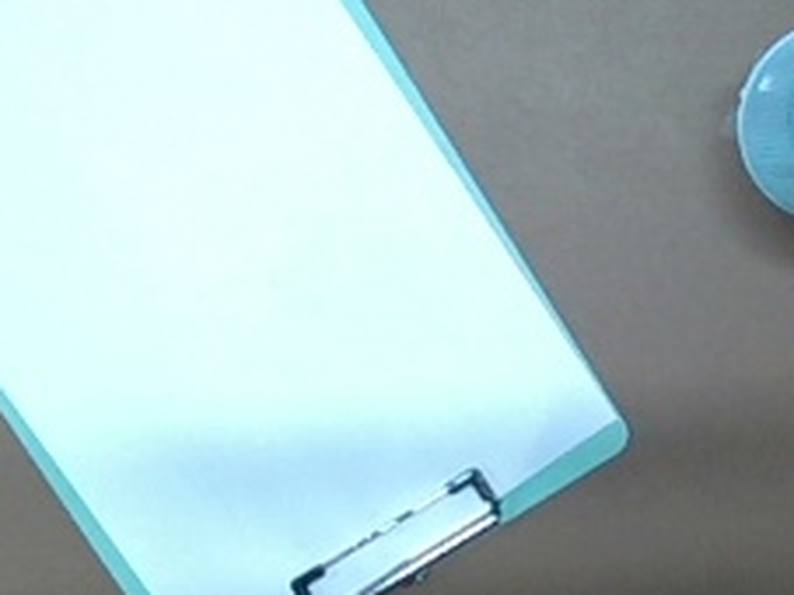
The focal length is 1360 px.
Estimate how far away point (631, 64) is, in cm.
55.2
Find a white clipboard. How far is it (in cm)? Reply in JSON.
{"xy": [155, 169], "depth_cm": 56.2}
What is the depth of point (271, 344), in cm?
57.1
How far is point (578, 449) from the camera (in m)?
0.57
